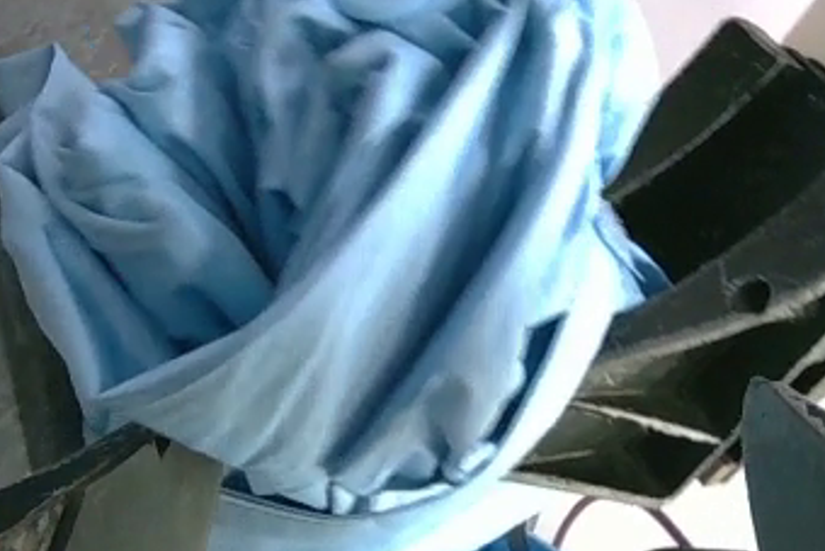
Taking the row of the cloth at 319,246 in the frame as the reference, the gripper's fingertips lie below it.
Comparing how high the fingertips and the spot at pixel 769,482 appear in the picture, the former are higher.
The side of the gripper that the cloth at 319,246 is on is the left.
